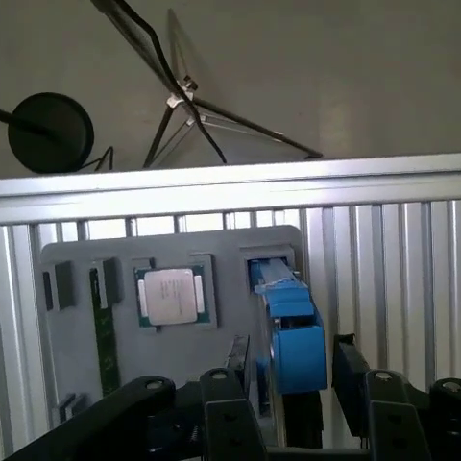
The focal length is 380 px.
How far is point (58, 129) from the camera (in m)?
1.094
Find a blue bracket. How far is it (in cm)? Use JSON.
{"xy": [297, 335], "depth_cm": 15.1}
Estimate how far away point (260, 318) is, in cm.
29.8
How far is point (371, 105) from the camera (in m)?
1.147
